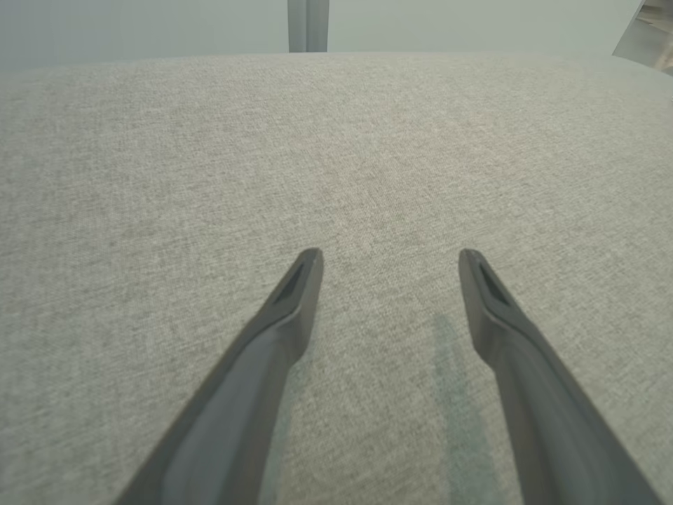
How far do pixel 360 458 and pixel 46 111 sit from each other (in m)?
0.226

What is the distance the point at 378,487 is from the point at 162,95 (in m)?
0.222

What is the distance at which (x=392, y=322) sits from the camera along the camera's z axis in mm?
115

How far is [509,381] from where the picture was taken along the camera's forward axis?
0.069 metres

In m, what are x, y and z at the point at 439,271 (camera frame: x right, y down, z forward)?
(0.041, 0.007, 0.130)

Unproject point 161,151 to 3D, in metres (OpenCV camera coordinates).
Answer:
(-0.081, -0.048, 0.168)

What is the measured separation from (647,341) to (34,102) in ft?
1.043

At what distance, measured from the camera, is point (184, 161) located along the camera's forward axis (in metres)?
0.164

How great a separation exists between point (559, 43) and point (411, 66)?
2.639ft

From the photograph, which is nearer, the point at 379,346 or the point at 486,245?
the point at 379,346

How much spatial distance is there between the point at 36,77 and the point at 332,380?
0.260m

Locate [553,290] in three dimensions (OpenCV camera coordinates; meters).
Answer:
(0.087, 0.015, 0.127)

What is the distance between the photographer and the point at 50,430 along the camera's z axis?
0.093 meters

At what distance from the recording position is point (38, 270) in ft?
0.402

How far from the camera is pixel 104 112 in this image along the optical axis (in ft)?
0.621

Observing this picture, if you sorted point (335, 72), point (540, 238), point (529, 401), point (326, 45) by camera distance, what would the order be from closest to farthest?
point (529, 401) < point (540, 238) < point (335, 72) < point (326, 45)

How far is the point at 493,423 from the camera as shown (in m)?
0.097

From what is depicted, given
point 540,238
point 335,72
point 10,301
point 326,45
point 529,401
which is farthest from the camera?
point 326,45

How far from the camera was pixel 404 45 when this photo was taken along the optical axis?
633 millimetres

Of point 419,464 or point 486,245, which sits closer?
point 419,464

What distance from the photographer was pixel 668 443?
0.314ft

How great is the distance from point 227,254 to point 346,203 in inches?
2.10

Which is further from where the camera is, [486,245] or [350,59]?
[350,59]
